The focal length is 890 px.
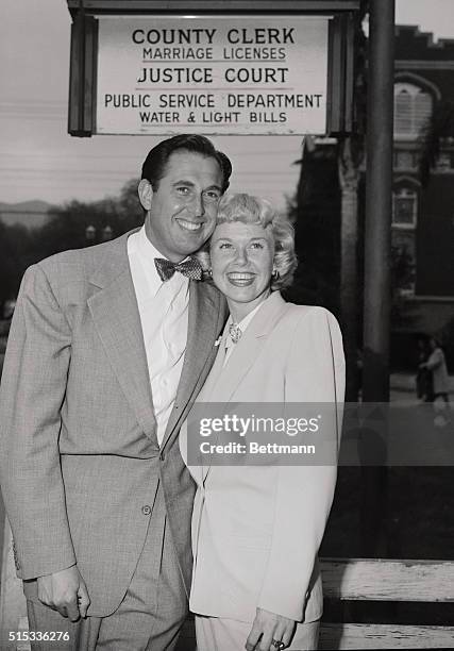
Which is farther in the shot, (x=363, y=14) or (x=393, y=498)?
(x=393, y=498)

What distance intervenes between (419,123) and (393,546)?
2.14m

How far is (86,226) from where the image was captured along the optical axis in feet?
15.1

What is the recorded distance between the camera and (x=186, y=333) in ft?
7.39

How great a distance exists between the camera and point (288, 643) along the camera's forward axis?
6.26 feet

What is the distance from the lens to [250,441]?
2.02m

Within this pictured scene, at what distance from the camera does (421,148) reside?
467 centimetres

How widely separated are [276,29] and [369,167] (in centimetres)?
58

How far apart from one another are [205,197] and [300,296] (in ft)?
6.39

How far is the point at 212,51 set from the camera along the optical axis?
9.56 feet

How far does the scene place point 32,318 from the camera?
2.08 meters

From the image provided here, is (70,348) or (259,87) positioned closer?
(70,348)

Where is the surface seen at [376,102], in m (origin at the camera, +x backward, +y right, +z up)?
(-2.72, 0.46, 0.68)

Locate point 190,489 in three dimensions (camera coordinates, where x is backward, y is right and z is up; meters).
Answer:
(-2.22, -0.09, -0.41)

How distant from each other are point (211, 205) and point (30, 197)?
2317 millimetres

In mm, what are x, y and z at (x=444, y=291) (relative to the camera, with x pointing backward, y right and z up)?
(-4594, 1129, 173)

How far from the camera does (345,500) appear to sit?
167 inches

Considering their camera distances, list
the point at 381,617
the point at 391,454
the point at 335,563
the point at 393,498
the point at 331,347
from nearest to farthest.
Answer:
the point at 331,347
the point at 335,563
the point at 381,617
the point at 391,454
the point at 393,498

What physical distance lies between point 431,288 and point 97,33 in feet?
7.60

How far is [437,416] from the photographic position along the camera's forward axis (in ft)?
14.5

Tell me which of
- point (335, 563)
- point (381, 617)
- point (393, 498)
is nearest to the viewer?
point (335, 563)

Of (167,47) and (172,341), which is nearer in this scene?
(172,341)

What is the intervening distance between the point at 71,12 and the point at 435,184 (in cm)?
250
